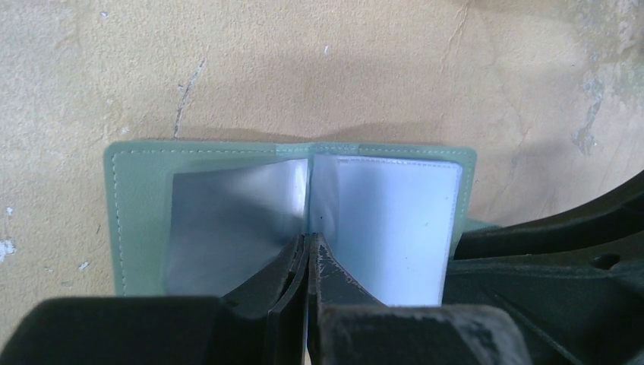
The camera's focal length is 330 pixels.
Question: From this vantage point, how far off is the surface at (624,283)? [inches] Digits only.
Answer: 4.5

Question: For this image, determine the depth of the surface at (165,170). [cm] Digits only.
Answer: 12.3

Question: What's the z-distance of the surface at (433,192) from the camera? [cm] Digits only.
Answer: 15.8

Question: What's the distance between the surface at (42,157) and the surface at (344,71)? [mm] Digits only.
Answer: 119

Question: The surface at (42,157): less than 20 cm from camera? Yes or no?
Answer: yes

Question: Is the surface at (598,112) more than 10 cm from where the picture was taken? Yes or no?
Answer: yes

